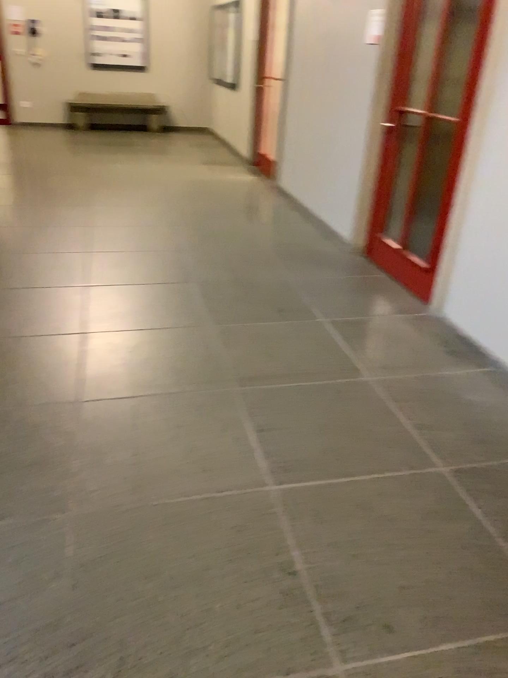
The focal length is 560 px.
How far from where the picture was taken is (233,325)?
127 inches

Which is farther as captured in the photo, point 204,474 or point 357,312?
point 357,312

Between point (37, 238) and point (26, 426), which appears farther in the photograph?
point (37, 238)

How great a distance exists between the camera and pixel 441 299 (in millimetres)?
3328

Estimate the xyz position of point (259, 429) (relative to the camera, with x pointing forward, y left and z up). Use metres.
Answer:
(2.36, -0.03, -0.41)

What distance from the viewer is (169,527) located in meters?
1.84

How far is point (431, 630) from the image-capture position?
5.12 feet

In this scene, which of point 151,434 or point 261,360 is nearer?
point 151,434

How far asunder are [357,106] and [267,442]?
10.0ft

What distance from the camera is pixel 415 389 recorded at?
271 cm

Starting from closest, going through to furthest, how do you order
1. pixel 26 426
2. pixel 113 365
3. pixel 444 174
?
pixel 26 426, pixel 113 365, pixel 444 174

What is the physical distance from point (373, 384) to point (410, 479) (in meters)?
0.69

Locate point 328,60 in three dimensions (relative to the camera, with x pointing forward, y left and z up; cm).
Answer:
(473, -64, 229)

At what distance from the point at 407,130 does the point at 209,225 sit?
6.11 feet

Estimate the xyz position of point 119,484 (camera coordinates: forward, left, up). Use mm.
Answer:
(2006, 479, -548)

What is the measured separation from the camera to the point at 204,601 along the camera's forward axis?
1.60m

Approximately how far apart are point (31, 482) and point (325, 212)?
3664 millimetres

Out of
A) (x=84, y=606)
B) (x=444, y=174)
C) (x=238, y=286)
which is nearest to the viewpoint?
(x=84, y=606)

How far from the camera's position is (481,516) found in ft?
6.45

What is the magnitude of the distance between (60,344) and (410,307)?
2152mm

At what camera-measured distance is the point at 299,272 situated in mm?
4051

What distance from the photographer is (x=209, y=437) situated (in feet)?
7.52

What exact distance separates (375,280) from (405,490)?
86.4 inches
